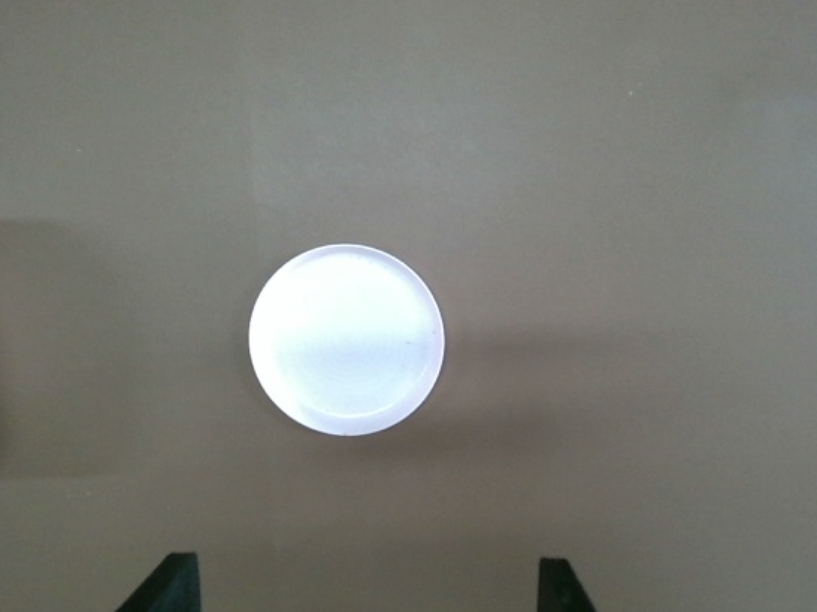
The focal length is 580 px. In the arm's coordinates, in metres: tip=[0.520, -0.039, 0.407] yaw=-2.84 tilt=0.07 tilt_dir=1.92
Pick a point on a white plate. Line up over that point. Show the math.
White plate: pixel (345, 339)
Where the gripper would land: (395, 343)
Error right in the image ≈ -0.049 m
Error up in the image ≈ 0.005 m
Image right, in the arm's axes = (cos(yaw), sin(yaw)) = (cos(-2.84), sin(-2.84)) = (-0.955, -0.297)
Image up, in the arm's axes = (-sin(yaw), cos(yaw)) = (0.297, -0.955)
Move = error right × image right + error up × image up = -0.049 × (-0.955, -0.297) + 0.005 × (0.297, -0.955) = (0.048, 0.010) m
New position = tip + move = (0.520, -0.039) + (0.048, 0.010) = (0.568, -0.029) m
Distance to move = √(0.048² + 0.010²) = 0.049 m
Lined up before the move (within 0.02 m)? 0.049 ≥ 0.02, so no
